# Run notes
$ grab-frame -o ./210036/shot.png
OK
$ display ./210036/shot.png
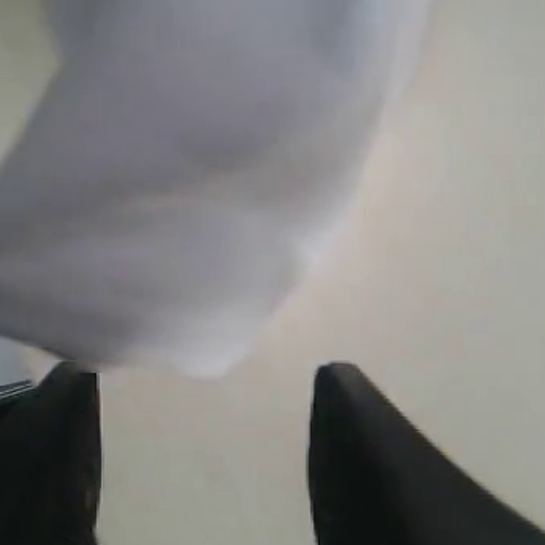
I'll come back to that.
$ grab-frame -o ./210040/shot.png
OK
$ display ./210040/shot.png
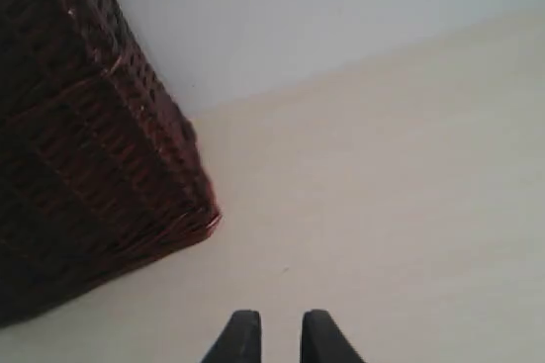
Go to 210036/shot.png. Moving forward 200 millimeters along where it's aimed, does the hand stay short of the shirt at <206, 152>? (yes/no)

No.

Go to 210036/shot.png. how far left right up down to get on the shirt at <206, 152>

Move 2 millimeters to the right and 20 millimeters up.

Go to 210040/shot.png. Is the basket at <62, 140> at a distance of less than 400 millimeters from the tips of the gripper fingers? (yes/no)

Yes.

